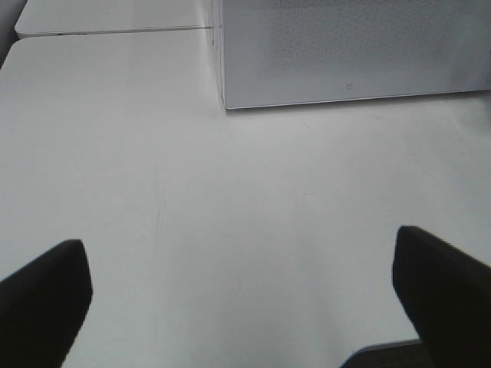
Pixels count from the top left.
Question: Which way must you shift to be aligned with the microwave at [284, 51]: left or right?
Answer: Right

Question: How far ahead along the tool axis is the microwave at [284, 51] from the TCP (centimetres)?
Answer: ~39.7 cm

